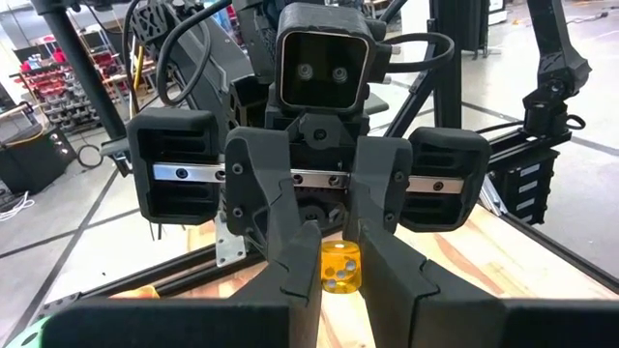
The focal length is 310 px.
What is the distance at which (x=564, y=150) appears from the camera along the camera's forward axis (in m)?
2.09

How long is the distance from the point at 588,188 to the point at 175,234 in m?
2.13

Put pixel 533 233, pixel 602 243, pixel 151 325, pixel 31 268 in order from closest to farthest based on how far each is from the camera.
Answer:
1. pixel 151 325
2. pixel 533 233
3. pixel 602 243
4. pixel 31 268

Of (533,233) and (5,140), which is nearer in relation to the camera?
(533,233)

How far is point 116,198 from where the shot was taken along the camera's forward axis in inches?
119.98

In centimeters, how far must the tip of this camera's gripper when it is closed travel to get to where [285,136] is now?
5.5

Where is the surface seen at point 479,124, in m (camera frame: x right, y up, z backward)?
(1.338, 0.422, -2.494)

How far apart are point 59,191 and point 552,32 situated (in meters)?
4.53

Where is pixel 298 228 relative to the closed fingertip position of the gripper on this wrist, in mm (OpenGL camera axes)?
(-15, 0, -9)

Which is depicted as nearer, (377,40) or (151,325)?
(151,325)

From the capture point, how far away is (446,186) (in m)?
0.17

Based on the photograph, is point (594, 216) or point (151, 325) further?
point (594, 216)

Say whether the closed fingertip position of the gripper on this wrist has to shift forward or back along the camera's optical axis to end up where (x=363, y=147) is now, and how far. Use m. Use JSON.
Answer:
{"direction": "forward", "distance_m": 0.036}

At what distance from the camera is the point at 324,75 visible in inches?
6.32

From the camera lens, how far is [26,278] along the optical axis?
7.251 ft

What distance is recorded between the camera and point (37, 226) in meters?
2.91

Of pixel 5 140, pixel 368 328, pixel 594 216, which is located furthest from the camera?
pixel 5 140

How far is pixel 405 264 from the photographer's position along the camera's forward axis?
0.236ft

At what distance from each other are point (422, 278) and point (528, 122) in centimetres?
71.4

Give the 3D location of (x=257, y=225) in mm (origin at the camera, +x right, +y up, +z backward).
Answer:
(-27, -24, -154)

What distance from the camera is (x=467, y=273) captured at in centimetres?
41.7

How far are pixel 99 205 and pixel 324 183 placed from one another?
3522mm

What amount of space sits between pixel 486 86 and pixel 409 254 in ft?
11.90

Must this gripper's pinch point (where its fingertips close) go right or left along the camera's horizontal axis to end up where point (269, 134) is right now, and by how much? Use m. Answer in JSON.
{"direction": "left", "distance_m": 0.030}

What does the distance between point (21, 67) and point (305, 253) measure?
5.70 meters

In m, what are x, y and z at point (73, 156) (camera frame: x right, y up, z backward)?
(-3.119, 0.271, -4.061)

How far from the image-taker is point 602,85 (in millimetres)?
2800
